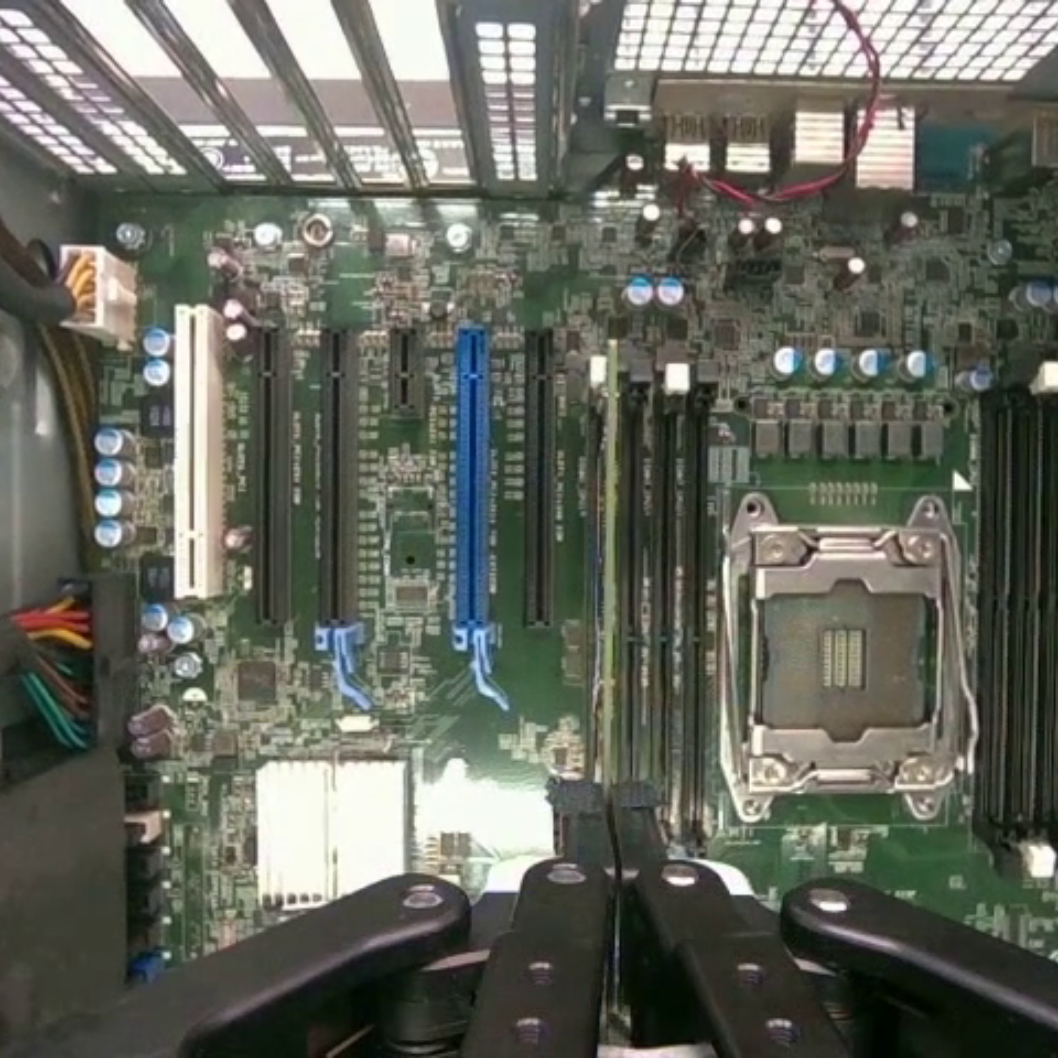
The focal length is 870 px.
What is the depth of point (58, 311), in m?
0.223
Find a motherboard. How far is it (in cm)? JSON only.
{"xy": [510, 501], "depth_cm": 27.2}
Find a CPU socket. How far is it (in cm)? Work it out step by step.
Pixel: (843, 671)
Endpoints: (844, 528), (847, 793)
Size in the image = √((847 − 844)² + (793 − 528)²) = 265 px
Actual size ≈ 8.3 cm
Distance from the camera = focal length × actual size ÷ size in the image = 870 × 8.3 ÷ 265 = 27.2 cm
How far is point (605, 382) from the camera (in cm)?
25.4
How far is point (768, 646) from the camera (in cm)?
27.2
